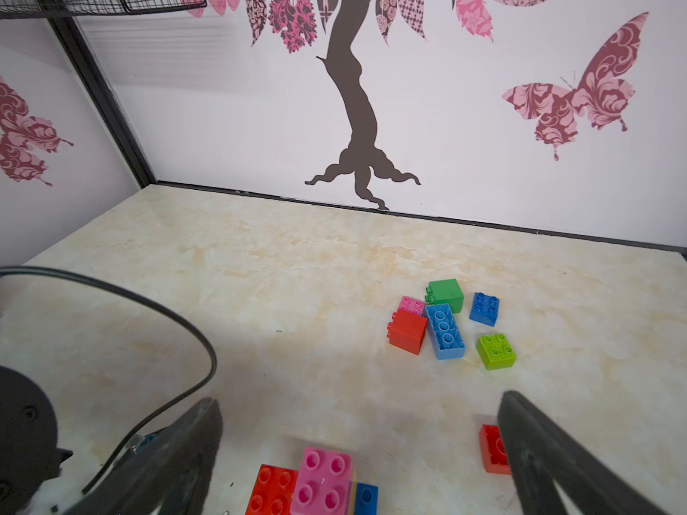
(1) Which object, the spot at (257, 336) or the spot at (49, 438), has more distance to the camera?
A. the spot at (49, 438)
B. the spot at (257, 336)
Solution: B. the spot at (257, 336)
(2) Which is closer to where the photo was taken from, the spot at (113, 86) or the spot at (393, 129)?
A. the spot at (113, 86)
B. the spot at (393, 129)
Solution: B. the spot at (393, 129)
(3) If you measured from the camera, would the spot at (430, 349) or the spot at (31, 163) be closer?
A. the spot at (430, 349)
B. the spot at (31, 163)
Solution: A. the spot at (430, 349)
(4) Determine the distance from the spot at (430, 349) to the spot at (49, 438).
A. 16 cm
B. 33 cm
Solution: B. 33 cm
(5) What's the distance from my viewpoint to the spot at (429, 175)?
A. 89 cm
B. 56 cm
Solution: B. 56 cm
(6) How much is the distance from the spot at (31, 163) to the spot at (429, 175)?
A. 262 cm
B. 78 cm
C. 143 cm
Solution: B. 78 cm
